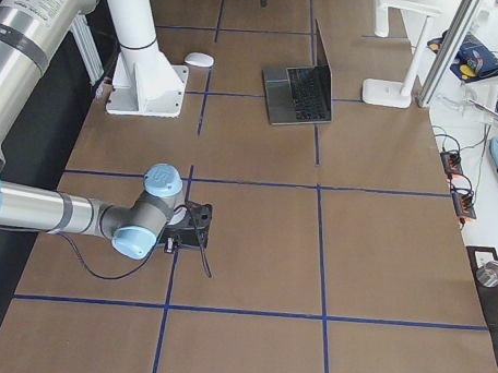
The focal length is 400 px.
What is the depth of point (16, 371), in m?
0.94
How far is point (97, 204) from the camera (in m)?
0.85
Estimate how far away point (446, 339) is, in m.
0.98
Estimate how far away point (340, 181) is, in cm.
125.5
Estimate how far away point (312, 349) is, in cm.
96.1
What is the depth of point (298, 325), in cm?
99.5
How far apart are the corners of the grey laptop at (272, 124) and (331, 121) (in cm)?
20.5
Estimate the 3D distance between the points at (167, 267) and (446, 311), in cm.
72.4
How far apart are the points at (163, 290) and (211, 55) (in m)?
0.97
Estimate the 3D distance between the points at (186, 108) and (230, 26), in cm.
52.3
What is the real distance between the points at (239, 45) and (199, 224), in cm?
98.4
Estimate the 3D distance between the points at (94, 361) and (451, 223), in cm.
102.6
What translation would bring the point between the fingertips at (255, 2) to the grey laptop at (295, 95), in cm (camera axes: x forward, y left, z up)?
9.7, -15.0, -29.1
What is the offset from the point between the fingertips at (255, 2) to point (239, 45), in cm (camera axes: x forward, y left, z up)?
28.7, 5.4, -3.8
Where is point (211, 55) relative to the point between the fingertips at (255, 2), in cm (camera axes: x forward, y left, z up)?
22.1, 16.6, -10.1
